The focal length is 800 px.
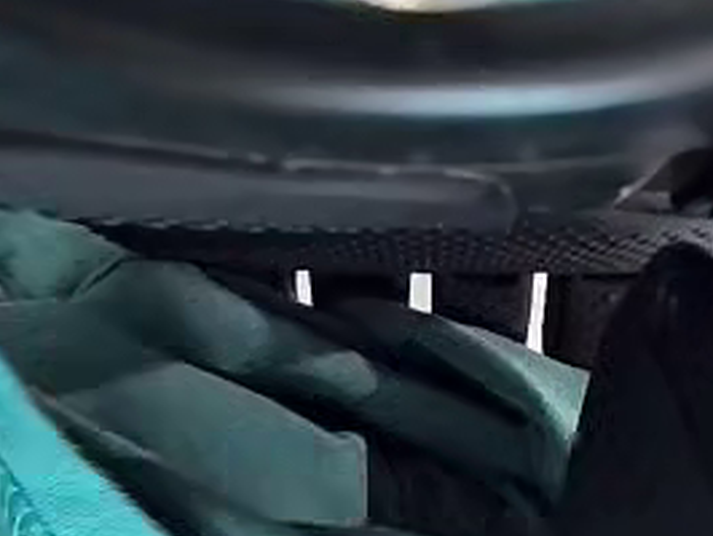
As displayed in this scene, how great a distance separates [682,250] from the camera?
0.063 meters

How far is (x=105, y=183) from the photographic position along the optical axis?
0.217ft

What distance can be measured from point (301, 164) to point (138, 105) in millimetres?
12

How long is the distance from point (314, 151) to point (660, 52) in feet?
0.079

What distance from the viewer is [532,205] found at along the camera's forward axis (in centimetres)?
6.5

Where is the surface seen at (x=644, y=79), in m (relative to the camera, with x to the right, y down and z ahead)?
(0.019, -0.012, 0.053)

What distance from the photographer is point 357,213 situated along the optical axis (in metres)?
0.068

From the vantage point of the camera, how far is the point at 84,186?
0.067 meters

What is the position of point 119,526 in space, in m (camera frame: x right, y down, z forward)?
(-0.021, 0.023, 0.071)

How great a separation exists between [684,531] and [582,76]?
0.031 m

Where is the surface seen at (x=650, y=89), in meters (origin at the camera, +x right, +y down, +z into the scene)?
(0.019, -0.011, 0.054)

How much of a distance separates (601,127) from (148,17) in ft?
0.098

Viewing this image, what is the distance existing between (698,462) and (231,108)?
3.9 centimetres

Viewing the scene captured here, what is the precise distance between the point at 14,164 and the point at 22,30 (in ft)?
0.040

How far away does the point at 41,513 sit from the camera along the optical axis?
7.3 centimetres

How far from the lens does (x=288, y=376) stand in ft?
0.326

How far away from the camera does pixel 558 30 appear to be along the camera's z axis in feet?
0.172

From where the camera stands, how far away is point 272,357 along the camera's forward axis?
0.100 meters
